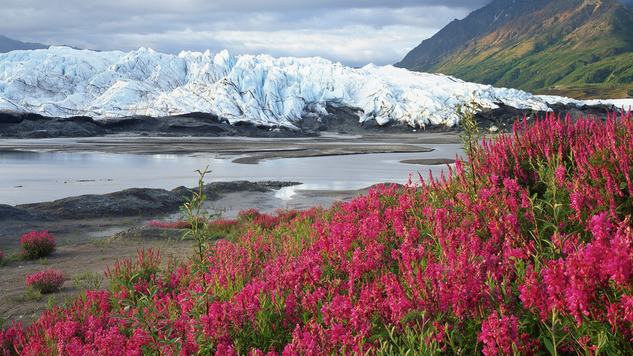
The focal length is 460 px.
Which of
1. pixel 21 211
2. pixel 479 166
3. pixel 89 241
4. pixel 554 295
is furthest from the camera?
pixel 21 211

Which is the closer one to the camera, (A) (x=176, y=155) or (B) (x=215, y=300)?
(B) (x=215, y=300)

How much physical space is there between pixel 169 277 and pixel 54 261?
5845 mm

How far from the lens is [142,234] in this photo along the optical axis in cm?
1313

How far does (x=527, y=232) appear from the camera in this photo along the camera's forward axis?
372cm

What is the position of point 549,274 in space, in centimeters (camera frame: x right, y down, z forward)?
(114, 47, 221)

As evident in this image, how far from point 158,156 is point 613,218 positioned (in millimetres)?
44878

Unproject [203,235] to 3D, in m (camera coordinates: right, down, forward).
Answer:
(-1.05, 0.53, 4.30)

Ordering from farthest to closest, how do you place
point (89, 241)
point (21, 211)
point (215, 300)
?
1. point (21, 211)
2. point (89, 241)
3. point (215, 300)

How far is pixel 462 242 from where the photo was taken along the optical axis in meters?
3.62

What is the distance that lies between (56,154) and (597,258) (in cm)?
5138

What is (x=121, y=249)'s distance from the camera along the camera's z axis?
37.6 ft

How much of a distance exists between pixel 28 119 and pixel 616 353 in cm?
9325

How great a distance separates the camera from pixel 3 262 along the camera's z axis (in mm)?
10391

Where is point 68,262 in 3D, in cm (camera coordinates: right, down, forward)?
(-541, 185, 1028)

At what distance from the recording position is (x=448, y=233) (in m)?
3.82

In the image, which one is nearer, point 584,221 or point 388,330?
point 388,330

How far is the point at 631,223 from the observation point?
3.44 metres

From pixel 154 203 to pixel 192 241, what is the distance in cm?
896

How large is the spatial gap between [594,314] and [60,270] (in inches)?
384

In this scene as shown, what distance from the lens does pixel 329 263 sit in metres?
4.61

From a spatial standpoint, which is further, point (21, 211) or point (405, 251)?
point (21, 211)

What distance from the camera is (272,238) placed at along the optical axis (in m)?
7.68
